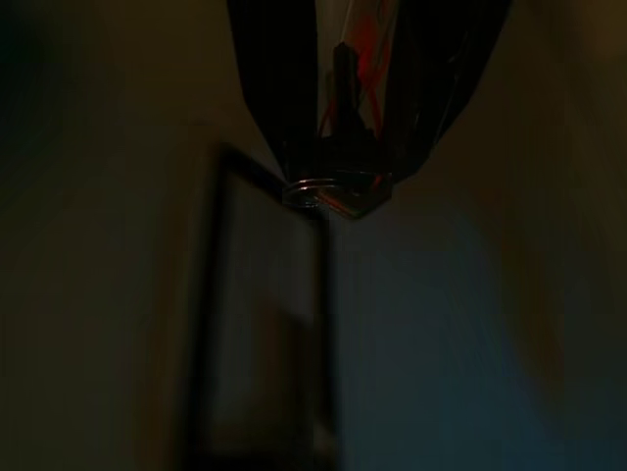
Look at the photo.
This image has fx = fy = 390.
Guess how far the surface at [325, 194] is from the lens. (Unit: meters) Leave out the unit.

0.095

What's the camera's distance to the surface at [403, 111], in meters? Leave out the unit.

0.082

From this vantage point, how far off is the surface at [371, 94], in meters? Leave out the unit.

0.096

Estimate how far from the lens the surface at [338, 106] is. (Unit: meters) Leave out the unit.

0.100

